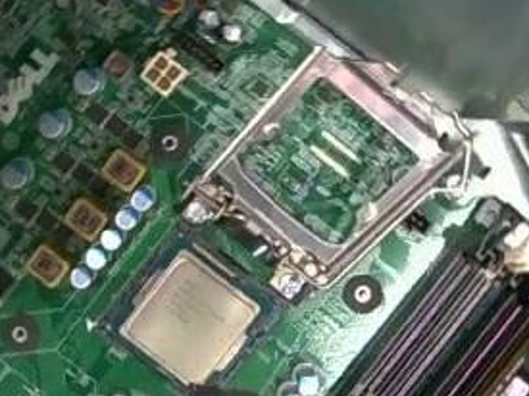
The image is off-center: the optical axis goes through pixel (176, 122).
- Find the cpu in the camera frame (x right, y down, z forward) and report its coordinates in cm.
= (0.4, 5.8, 23.0)
